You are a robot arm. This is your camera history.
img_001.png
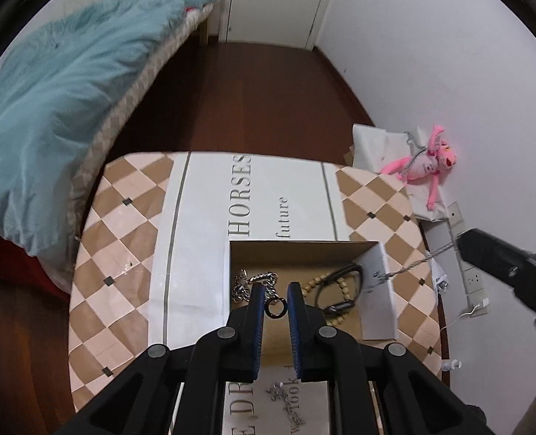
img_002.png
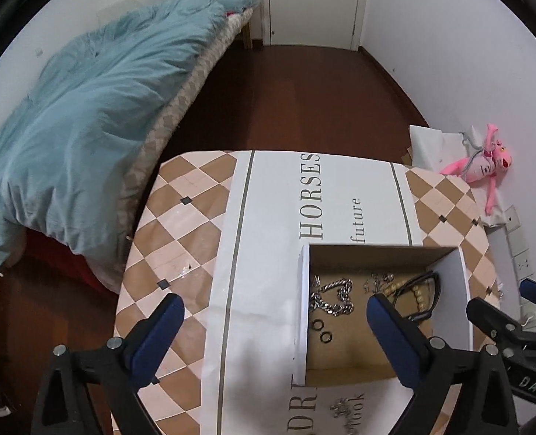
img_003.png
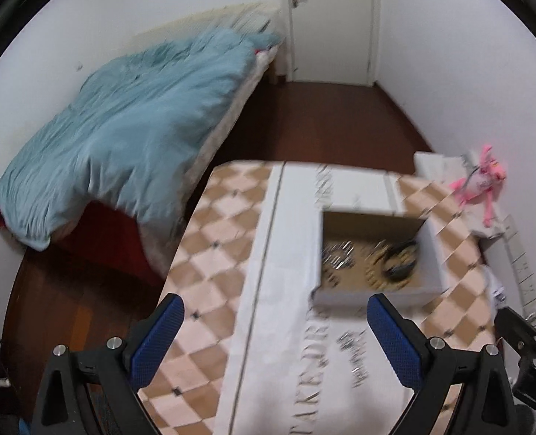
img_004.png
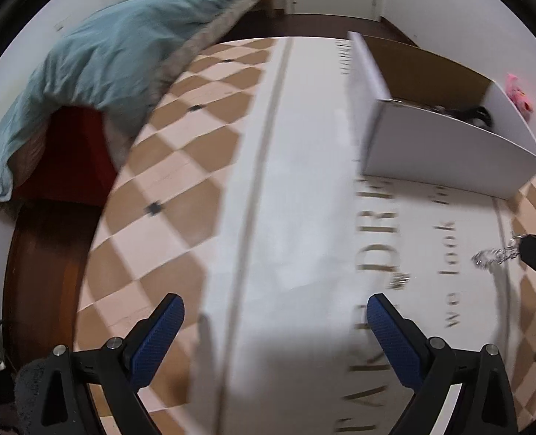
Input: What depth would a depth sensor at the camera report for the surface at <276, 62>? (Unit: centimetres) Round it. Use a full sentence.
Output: The range from the camera to the surface at <276, 62> is 24cm.
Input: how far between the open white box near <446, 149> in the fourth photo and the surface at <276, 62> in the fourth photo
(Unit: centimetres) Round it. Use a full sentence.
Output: The Euclidean distance from the open white box near <446, 149> in the fourth photo to the surface at <276, 62> in the fourth photo measures 23cm.
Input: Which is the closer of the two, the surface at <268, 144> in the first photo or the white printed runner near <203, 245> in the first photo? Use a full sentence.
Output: Of the white printed runner near <203, 245> in the first photo and the surface at <268, 144> in the first photo, the one nearer the lens is the white printed runner near <203, 245> in the first photo.
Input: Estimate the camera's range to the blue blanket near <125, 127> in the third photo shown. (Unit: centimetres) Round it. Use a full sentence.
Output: In camera coordinates, the blue blanket near <125, 127> in the third photo shown has a depth of 37cm.
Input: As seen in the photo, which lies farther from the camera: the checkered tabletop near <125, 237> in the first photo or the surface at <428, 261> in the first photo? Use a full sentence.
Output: Ranking the checkered tabletop near <125, 237> in the first photo and the surface at <428, 261> in the first photo by depth, the farther comes out as the surface at <428, 261> in the first photo.
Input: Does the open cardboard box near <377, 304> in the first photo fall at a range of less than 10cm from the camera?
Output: no
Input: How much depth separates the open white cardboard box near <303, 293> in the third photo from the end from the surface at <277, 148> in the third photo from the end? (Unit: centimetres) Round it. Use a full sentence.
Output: From the viewpoint, the surface at <277, 148> in the third photo from the end is farther than the open white cardboard box near <303, 293> in the third photo from the end by approximately 80cm.
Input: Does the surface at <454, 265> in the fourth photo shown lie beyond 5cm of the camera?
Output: yes
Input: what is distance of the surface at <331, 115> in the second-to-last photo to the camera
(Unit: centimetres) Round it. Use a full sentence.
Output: The surface at <331, 115> in the second-to-last photo lies at roughly 151cm from the camera.
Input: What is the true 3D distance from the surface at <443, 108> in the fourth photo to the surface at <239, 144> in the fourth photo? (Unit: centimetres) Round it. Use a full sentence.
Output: The surface at <443, 108> in the fourth photo and the surface at <239, 144> in the fourth photo are 23cm apart.
